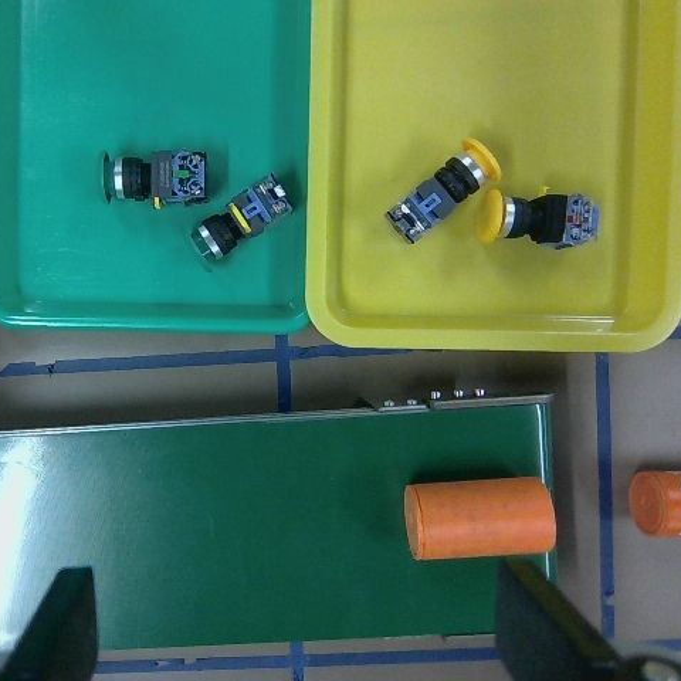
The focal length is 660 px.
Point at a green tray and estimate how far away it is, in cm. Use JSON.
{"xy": [84, 78], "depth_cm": 49.5}
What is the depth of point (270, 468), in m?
0.43
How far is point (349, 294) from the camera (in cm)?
49.5
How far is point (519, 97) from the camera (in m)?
0.48
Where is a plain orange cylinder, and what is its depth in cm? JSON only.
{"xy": [471, 518], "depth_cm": 40.8}
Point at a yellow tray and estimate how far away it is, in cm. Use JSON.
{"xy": [575, 88], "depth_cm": 48.1}
